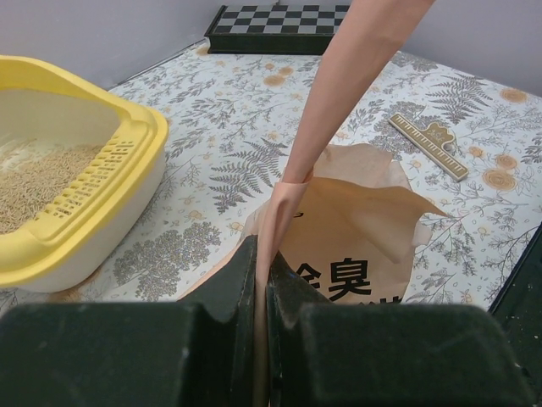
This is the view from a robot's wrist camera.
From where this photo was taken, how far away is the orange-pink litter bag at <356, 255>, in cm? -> 16.0 cm
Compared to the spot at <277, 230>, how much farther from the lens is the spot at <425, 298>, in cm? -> 23.9 cm
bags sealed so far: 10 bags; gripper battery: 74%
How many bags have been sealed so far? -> So far, 10 bags have been sealed.
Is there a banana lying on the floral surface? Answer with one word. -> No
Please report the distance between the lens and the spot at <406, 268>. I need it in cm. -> 16.8 cm
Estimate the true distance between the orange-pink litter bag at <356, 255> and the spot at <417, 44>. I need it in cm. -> 68.8 cm
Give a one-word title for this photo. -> Gripping
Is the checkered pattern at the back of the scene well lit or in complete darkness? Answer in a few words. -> Well lit
